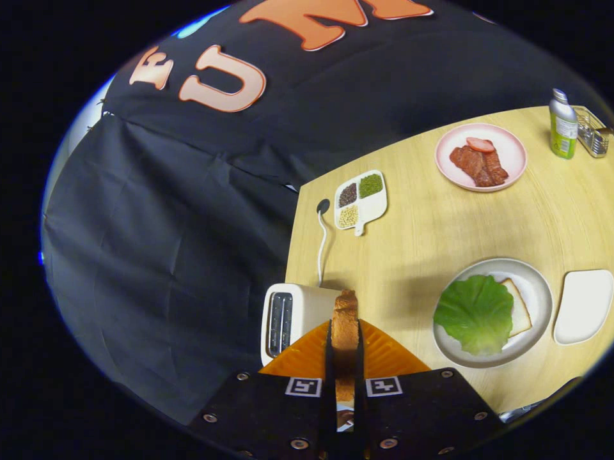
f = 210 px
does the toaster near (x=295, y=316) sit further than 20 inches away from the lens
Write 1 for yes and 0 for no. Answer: 0
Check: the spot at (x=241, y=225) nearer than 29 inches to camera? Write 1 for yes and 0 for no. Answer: 0
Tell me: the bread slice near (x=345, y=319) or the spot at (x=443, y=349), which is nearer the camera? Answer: The bread slice near (x=345, y=319), it seems.
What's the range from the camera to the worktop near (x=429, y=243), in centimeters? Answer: About 35 centimeters from the camera.
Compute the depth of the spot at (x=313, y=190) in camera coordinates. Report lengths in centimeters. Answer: Roughly 75 centimeters.
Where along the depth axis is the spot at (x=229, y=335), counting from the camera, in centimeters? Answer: 78 centimeters.
